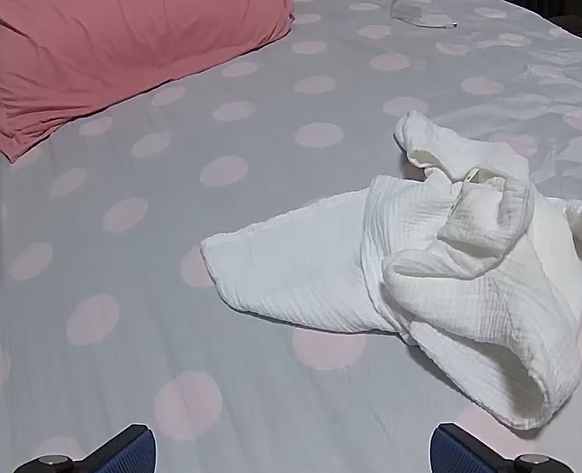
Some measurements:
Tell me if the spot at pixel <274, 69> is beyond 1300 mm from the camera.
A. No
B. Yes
A.
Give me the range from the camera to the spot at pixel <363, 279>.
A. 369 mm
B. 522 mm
B.
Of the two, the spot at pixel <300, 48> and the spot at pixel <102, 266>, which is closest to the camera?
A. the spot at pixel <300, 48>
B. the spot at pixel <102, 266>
B.
